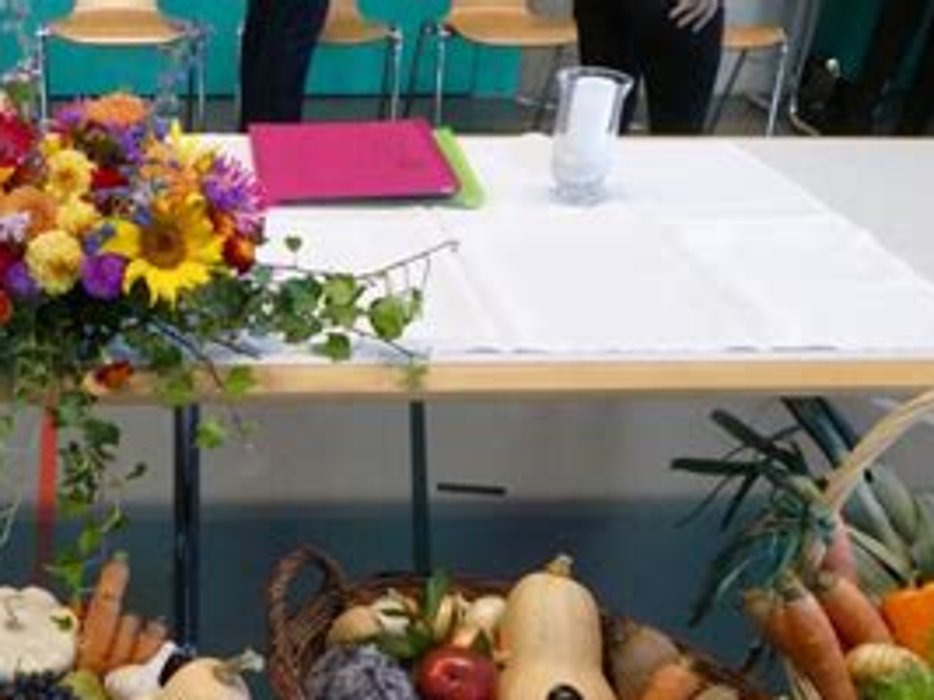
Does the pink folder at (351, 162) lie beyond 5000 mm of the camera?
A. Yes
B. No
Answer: B
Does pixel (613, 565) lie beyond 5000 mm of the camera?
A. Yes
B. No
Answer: B
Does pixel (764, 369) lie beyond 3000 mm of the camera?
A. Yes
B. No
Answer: B
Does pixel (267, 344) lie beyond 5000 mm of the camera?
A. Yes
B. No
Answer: B
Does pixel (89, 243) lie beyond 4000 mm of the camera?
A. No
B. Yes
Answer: A
